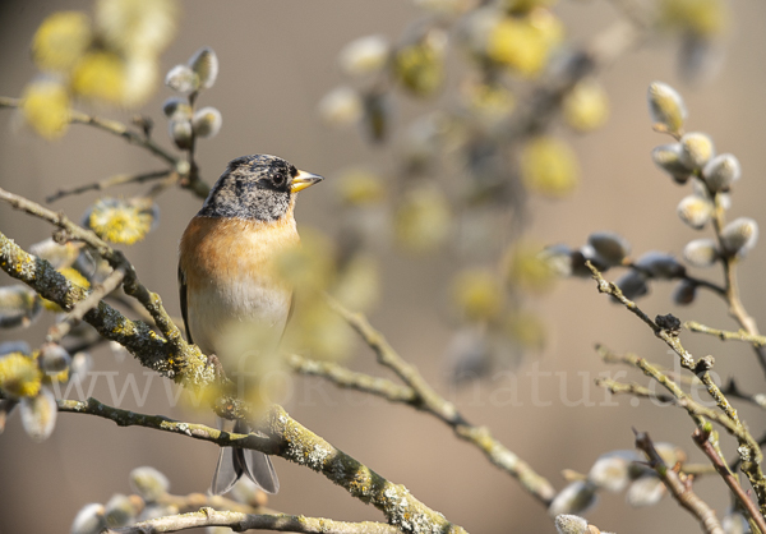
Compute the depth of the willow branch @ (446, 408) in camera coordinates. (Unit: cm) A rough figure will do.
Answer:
43 cm
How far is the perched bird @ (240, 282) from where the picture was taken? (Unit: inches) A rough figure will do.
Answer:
18 in
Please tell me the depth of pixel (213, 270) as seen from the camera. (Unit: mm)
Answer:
463 mm
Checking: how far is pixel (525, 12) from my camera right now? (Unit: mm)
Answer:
342 mm
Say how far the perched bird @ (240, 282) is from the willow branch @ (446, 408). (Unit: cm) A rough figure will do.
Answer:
10 cm
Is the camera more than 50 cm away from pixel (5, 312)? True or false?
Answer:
false
